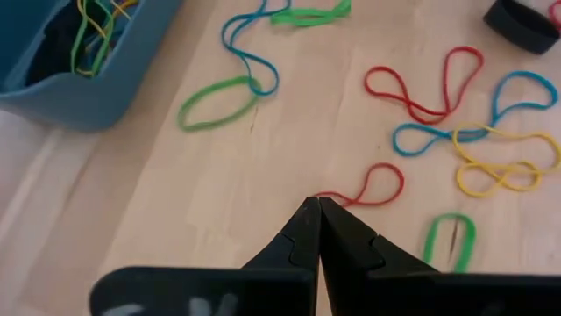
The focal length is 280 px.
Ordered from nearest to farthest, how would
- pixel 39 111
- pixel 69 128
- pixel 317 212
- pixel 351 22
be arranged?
1. pixel 317 212
2. pixel 39 111
3. pixel 69 128
4. pixel 351 22

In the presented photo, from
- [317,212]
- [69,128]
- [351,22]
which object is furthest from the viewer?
[351,22]

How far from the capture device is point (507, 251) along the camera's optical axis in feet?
0.64

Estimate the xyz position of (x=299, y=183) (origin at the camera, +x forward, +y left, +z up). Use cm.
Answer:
(21.7, -1.3, -1.7)

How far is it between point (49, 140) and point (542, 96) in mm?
416

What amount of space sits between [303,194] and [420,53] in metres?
0.17

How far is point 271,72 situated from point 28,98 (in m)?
0.17

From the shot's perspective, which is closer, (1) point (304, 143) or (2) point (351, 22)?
(1) point (304, 143)

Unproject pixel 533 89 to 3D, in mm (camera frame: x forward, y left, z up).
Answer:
(235, -210, 60)

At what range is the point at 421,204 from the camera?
0.682 ft

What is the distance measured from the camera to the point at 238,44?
26.4cm

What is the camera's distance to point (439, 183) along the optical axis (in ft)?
0.70

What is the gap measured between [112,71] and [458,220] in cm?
27.4

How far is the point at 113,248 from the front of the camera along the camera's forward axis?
20.8cm

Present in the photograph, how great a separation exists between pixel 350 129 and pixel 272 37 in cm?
11.6

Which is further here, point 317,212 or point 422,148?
point 422,148

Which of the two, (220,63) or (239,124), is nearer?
(239,124)

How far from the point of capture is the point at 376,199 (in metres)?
0.21

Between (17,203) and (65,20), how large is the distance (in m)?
0.16

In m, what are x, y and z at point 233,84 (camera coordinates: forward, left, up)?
(0.250, 0.043, 0.067)

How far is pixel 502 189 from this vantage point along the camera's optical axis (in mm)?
209

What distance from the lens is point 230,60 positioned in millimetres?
258

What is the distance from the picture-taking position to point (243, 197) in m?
0.22
